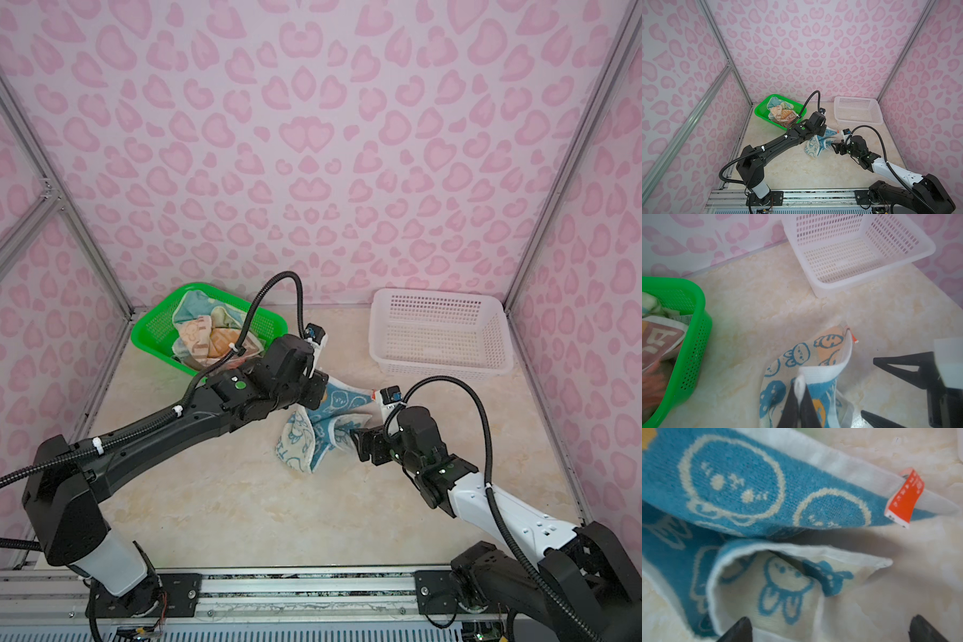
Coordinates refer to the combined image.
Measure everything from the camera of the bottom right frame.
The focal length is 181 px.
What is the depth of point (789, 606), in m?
0.156
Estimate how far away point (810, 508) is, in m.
0.104
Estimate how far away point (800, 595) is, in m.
0.165
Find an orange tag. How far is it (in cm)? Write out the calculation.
Position in the image: (904, 498)
Endpoints: (895, 522), (916, 471)
Size in pixels = √((916 − 895)² + (522 − 471)²) = 55 px
True size ≈ 3.1 cm
Distance from the camera = focal length × true size / size in pixels = 181 × 3.1 / 55 = 10.2 cm
